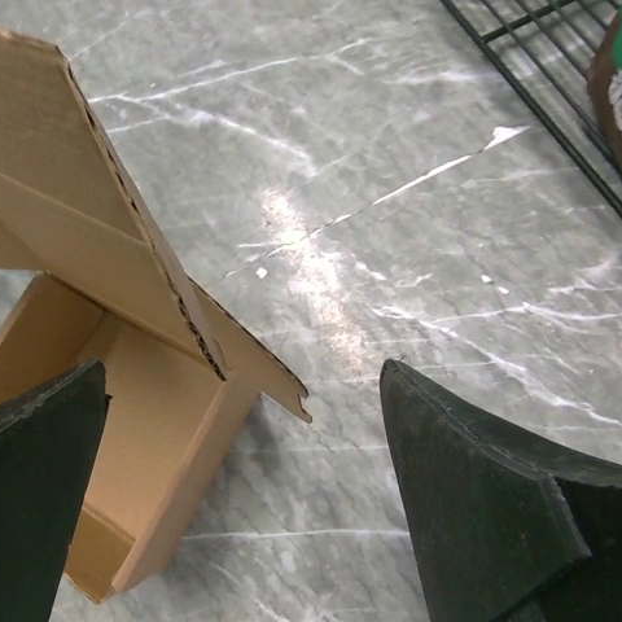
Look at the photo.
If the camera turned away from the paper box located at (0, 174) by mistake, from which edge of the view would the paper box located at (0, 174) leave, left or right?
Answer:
left
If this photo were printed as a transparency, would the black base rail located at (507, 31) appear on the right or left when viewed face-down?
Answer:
left
